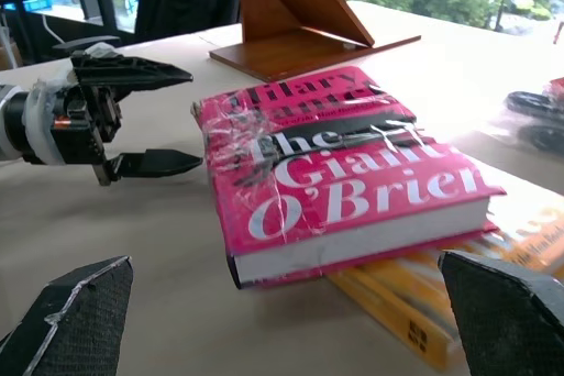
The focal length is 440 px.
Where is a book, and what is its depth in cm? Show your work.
Pixel: (329, 181)
Endpoints: (215, 197), (441, 144)
Size in pixels = √((441 − 215)² + (197 − 144)²) = 232 px
Real size ≈ 14.2 cm
Depth = focal length × real size ÷ size in pixels = 440 × 14.2 ÷ 232 = 26.9 cm
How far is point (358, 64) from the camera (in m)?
0.594
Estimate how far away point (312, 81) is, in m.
0.382
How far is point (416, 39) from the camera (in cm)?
65.0
